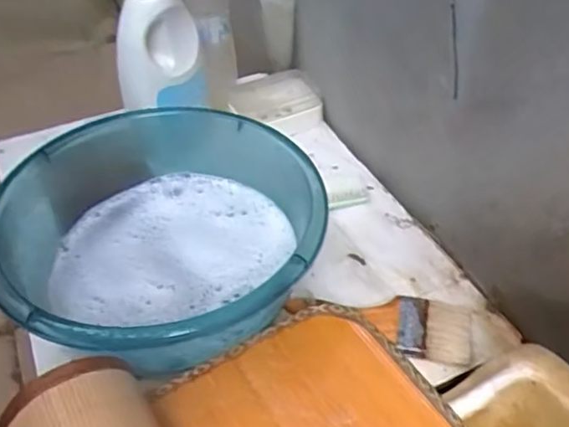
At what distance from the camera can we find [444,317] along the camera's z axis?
1.930 feet

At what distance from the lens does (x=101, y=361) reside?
0.432m

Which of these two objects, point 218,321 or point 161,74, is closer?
point 218,321

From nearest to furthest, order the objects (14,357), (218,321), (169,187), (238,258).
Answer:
(218,321), (238,258), (169,187), (14,357)

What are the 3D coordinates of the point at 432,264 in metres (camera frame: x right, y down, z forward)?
(0.168, 0.058, 0.653)

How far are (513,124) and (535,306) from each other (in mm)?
187

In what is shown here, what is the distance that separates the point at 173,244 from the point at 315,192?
179mm

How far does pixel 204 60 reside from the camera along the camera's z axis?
836 mm

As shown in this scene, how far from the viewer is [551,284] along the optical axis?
0.536m

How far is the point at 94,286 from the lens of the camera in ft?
1.981

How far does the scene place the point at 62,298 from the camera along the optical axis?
59.0 centimetres

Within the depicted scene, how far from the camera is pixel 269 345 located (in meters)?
0.530

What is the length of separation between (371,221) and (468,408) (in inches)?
10.79

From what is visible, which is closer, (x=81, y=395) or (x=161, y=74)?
(x=81, y=395)

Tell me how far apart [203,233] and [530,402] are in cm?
36.6

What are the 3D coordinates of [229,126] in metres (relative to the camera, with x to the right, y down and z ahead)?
(-0.064, -0.102, 0.671)

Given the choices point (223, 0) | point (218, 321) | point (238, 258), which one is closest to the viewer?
point (218, 321)

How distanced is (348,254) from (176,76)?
30.6cm

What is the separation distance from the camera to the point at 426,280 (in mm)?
638

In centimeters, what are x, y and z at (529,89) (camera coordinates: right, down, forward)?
(19.9, -10.1, 46.7)

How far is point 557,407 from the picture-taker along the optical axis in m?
0.450

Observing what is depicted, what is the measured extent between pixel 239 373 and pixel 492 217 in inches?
11.49
